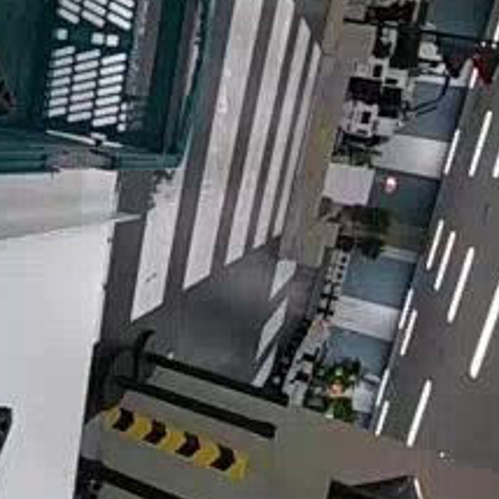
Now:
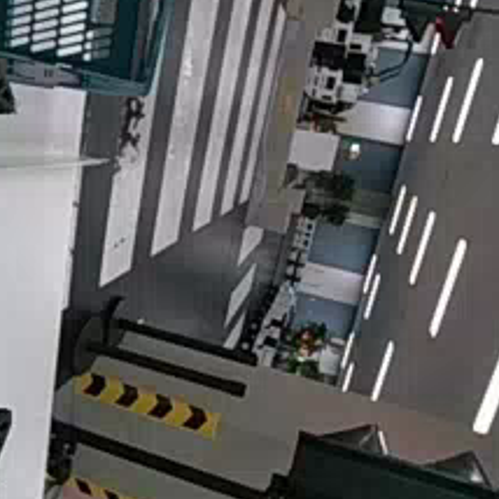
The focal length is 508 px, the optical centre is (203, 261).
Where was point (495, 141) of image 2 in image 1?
out of view
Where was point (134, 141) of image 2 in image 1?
[168, 177]
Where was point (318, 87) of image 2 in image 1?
[353, 121]
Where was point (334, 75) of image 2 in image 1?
[370, 110]
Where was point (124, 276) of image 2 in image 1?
[156, 310]
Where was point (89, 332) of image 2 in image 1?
[119, 366]
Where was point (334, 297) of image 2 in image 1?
[369, 332]
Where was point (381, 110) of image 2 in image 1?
[418, 143]
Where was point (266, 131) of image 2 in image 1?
[300, 167]
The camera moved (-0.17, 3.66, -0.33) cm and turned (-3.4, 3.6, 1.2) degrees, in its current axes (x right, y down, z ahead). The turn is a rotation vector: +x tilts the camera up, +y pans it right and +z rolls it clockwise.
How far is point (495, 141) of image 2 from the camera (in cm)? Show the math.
Match in image 1: out of view, so can't triangulate
Estimated depth ≈ 581.7 cm
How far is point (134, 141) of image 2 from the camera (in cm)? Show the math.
Match in image 1: (168, 177)
Lens distortion: small
Without the rotation = (168, 177) rotated by (3.4, -3.6, -1.2) degrees = (133, 146)
Disparity in y = 146 - 141 = 5 px, too small to triangulate
Estimated depth ≈ 269.4 cm
